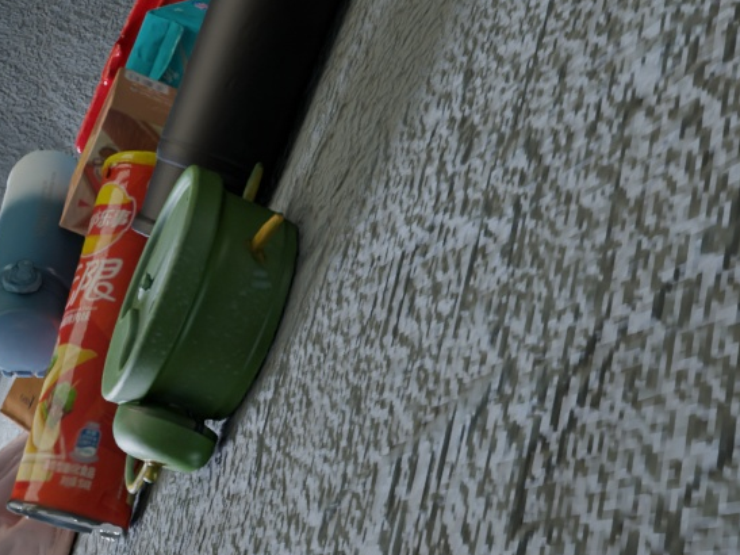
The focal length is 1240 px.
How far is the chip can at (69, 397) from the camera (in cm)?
72.0
